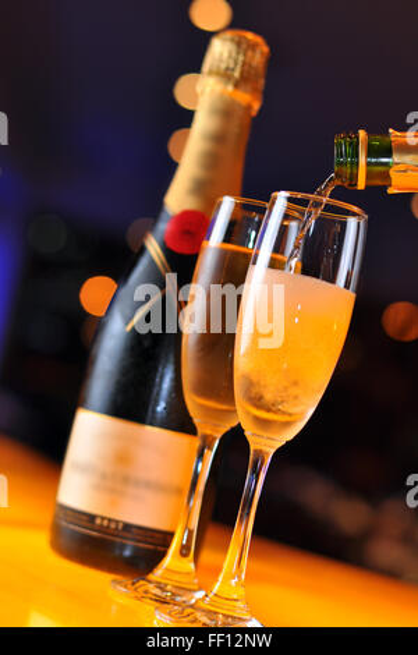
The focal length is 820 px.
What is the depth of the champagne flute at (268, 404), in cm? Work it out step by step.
Opposite edges: (326, 201), (211, 626)
True size ≈ 38.9 cm
Size in the image = sqrt((326 - 211)^2 + (626 - 201)^2) = 440 px
Depth = focal length * true size / size in the image = 820 * 38.9 / 440 = 72.5 cm
